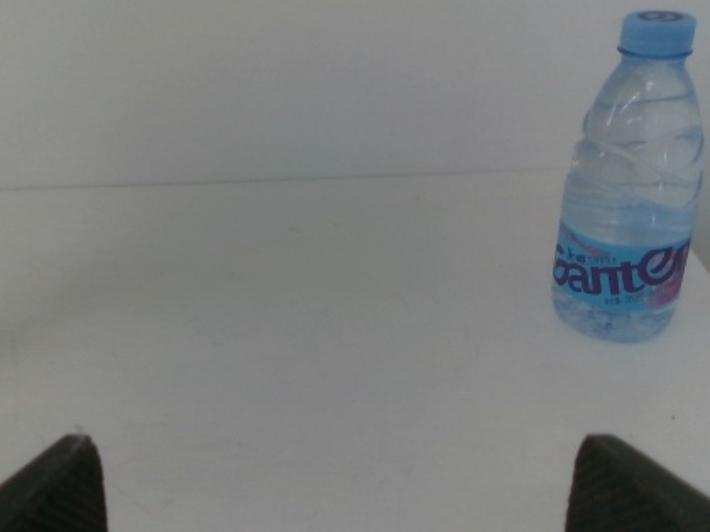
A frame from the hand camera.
[request] How far should I advance the hand so its fingertips are level with the bottle at pixel <631, 190>? Tell me briefly.
[reply] The bottle at pixel <631, 190>: 26.1 centimetres.
[request] sideways move needed to align with the bottle at pixel <631, 190>? Answer in a sentence.
[reply] I'd say 15.3 centimetres right.
